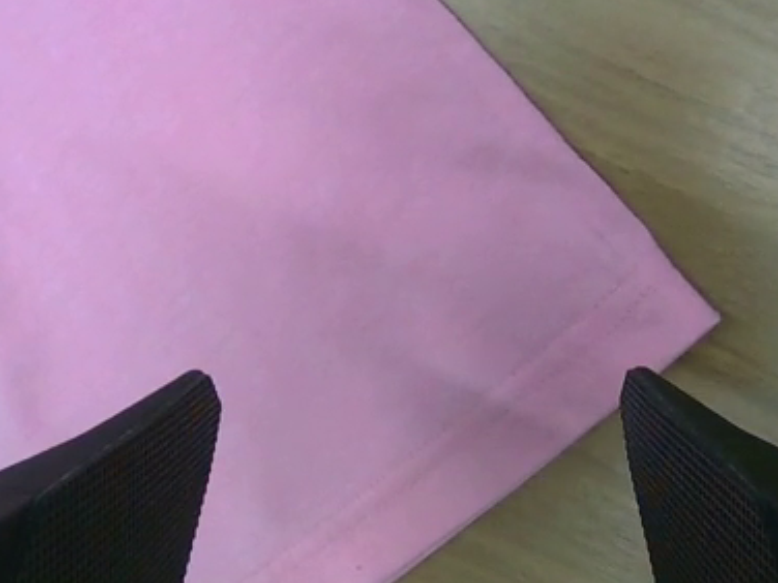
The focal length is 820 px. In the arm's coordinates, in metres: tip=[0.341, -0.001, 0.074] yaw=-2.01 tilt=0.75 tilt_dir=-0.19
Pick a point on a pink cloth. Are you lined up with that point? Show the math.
Pink cloth: pixel (131, 123)
Spot straight below the gripper: (475, 325)
Error right in the picture ~ -0.093 m
Error up in the picture ~ 0.051 m
Picture right, in the arm's axes = (cos(yaw), sin(yaw)) = (cos(-2.01), sin(-2.01)) = (-0.425, -0.905)
Picture up, in the arm's axes = (-sin(yaw), cos(yaw)) = (0.905, -0.425)
Move = error right * picture right + error up * picture up = -0.093 * (-0.425, -0.905) + 0.051 * (0.905, -0.425) = (0.086, 0.062) m
New position = tip + move = (0.341, -0.001) + (0.086, 0.062) = (0.427, 0.061) m
Length of the move = sqrt(0.086**2 + 0.062**2) = 0.106 m
Lined up (within 0.02 m)? 0.106 >= 0.02, so no
